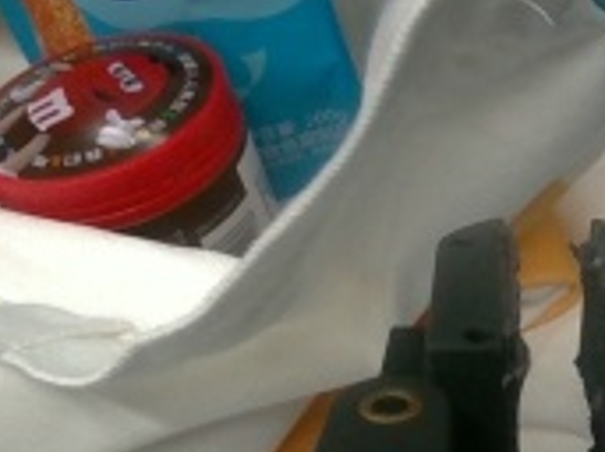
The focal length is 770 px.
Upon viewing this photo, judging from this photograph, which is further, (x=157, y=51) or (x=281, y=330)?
(x=157, y=51)

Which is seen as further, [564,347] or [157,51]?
[157,51]

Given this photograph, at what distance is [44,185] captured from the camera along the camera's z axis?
184 millimetres

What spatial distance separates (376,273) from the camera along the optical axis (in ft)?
0.519

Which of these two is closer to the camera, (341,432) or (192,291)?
(341,432)

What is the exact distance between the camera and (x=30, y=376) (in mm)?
159

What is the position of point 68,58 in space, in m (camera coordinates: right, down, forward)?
(-0.059, -0.044, 0.221)

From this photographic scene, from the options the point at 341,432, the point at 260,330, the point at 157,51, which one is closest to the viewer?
the point at 341,432

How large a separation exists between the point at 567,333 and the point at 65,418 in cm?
10.6

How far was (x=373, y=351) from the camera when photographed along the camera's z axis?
165 mm

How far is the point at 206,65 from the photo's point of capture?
0.672 ft

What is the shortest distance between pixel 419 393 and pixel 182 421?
0.100 meters

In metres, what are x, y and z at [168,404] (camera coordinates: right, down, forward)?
(-0.026, 0.036, 0.161)

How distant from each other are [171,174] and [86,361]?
0.049 meters

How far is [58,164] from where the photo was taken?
0.186 metres

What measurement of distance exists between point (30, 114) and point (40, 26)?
7.5cm

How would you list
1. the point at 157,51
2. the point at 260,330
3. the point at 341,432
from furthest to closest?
1. the point at 157,51
2. the point at 260,330
3. the point at 341,432

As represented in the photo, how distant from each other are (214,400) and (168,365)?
0.012 meters

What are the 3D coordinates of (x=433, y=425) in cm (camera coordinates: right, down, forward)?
(1.2, 1.8, 6.6)

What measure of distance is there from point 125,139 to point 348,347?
70 mm

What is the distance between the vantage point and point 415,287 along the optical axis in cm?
16.2

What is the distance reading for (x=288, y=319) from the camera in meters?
0.158

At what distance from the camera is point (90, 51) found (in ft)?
0.723
